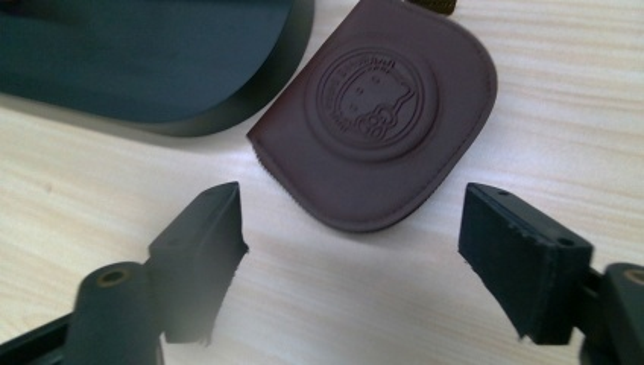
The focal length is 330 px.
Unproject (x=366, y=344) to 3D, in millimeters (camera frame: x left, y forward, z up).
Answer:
(-22, 160, -79)

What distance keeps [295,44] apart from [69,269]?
0.631ft

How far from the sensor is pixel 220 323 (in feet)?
0.581

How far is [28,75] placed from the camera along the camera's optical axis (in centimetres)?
23.1

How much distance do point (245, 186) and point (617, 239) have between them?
179 millimetres

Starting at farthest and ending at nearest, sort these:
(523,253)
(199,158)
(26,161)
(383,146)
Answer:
1. (26,161)
2. (199,158)
3. (383,146)
4. (523,253)

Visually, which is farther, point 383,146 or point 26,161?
point 26,161

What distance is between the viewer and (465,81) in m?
0.141

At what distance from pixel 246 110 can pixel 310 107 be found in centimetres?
4.5

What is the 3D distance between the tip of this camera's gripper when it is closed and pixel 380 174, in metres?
0.036

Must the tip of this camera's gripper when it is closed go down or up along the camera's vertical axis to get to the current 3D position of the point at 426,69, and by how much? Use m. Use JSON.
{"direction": "up", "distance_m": 0.056}

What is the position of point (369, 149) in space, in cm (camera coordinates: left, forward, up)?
(-2.1, 14.5, 1.4)

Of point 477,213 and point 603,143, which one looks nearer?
point 477,213

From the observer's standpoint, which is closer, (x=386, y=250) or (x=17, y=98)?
(x=386, y=250)

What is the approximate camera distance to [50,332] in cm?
5.8

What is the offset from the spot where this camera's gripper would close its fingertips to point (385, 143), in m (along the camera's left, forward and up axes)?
(-0.019, 0.032, 0.023)

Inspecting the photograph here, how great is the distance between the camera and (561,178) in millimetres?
152

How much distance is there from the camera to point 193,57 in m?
0.201

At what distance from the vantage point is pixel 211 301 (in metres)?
0.076

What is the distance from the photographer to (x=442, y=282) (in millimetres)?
157

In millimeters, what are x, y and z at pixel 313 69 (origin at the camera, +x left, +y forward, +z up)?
(4, 156, 53)

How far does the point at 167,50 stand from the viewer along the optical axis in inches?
8.10

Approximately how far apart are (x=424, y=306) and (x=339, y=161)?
0.080 metres

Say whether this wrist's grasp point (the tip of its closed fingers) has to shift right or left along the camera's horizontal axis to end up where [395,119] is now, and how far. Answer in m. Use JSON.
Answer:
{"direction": "right", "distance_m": 0.024}

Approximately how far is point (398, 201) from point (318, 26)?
0.113m

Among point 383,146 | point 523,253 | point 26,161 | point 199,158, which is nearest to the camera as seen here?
point 523,253

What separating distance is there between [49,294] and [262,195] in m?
0.151
